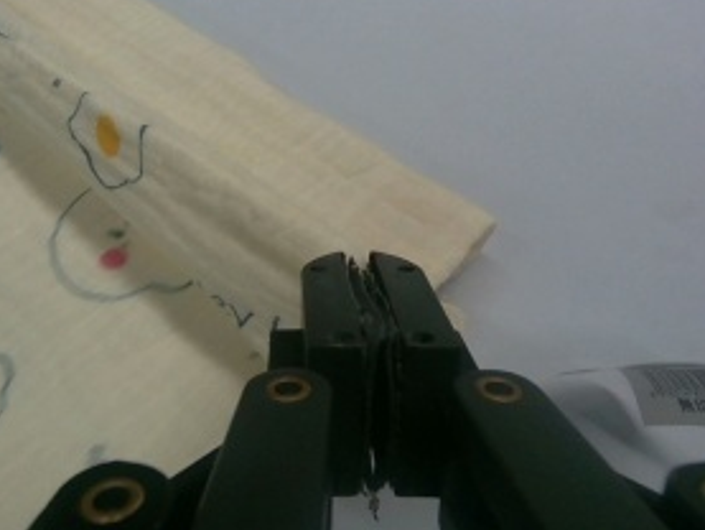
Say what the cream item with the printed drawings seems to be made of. woven fabric
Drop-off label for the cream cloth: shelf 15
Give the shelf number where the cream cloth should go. shelf 15
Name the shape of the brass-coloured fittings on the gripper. round rings
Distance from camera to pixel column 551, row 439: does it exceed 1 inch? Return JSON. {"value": true}
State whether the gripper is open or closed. closed
